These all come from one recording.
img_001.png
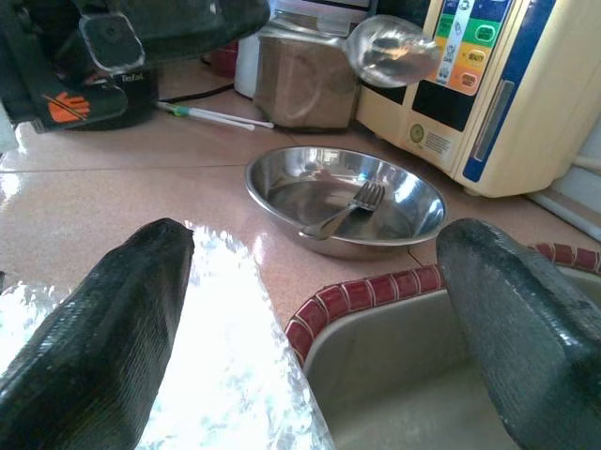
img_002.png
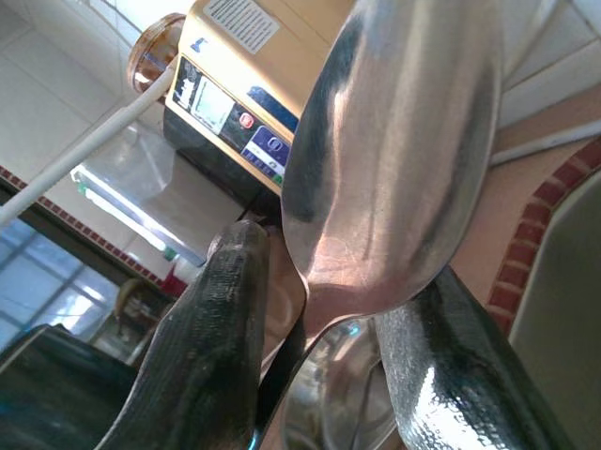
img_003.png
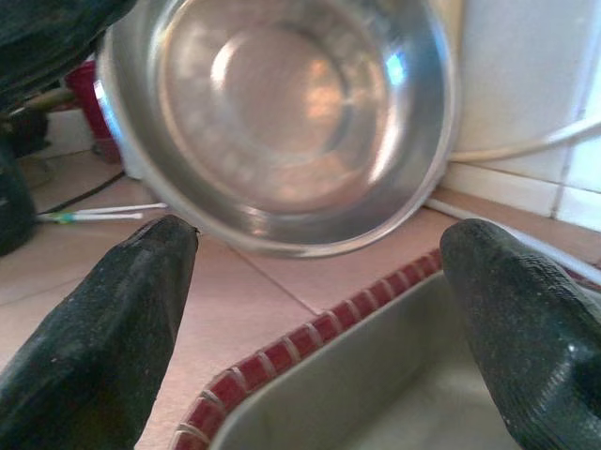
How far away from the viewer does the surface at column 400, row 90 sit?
8.0 in
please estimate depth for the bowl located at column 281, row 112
7.6 in
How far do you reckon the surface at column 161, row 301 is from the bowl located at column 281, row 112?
5.6 in
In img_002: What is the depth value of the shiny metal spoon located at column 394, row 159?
3.0 in
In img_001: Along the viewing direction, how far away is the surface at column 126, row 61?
4.5 in
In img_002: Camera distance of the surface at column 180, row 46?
12.7 in
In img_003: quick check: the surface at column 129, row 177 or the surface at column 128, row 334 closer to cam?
the surface at column 128, row 334
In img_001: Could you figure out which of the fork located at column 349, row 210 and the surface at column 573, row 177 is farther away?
the surface at column 573, row 177
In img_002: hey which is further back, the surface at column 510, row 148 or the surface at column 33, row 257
the surface at column 33, row 257
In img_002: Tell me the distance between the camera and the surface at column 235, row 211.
20.8 in
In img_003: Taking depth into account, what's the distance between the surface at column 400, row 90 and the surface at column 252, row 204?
4.0 in
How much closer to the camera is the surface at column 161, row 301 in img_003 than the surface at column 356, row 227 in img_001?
9.4 in
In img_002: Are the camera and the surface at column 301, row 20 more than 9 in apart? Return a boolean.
true
